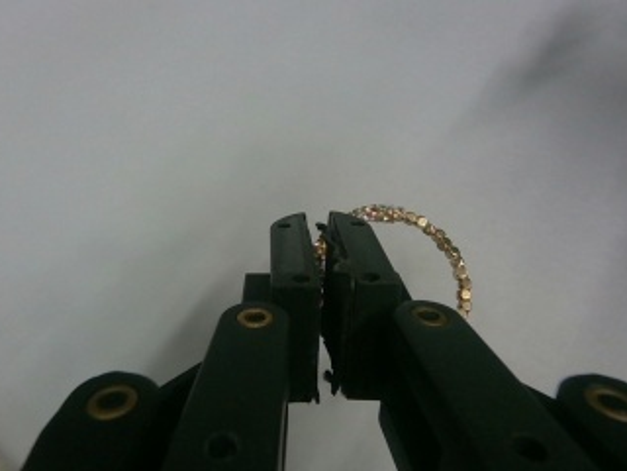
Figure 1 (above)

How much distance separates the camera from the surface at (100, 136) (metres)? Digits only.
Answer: 0.175
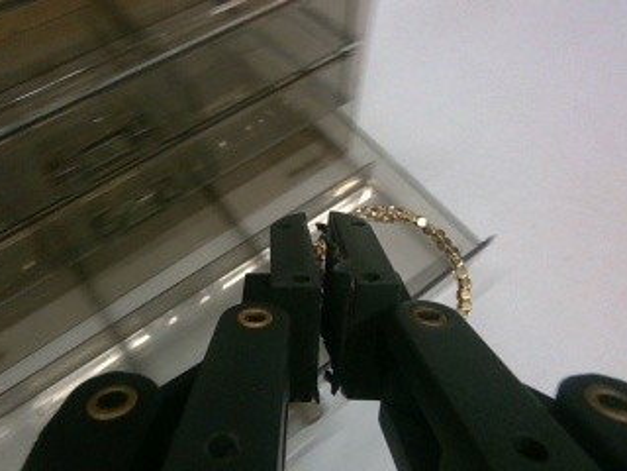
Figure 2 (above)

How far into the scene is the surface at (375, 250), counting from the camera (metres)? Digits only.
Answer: 0.092
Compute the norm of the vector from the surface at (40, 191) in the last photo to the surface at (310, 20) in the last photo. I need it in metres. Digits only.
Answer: 0.113
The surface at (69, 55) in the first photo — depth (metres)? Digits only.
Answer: 0.195
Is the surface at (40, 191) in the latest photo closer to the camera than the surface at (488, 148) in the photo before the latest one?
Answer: Yes.
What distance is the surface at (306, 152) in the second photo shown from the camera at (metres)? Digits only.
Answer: 0.242
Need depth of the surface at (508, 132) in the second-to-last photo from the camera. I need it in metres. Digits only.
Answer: 0.193
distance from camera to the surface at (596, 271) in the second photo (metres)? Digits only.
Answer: 0.214
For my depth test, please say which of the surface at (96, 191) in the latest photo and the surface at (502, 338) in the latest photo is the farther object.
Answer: surface at (502, 338) in the latest photo
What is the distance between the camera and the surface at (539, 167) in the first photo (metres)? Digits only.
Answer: 0.186
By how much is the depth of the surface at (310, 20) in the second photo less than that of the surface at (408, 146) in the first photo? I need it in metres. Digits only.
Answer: 0.026
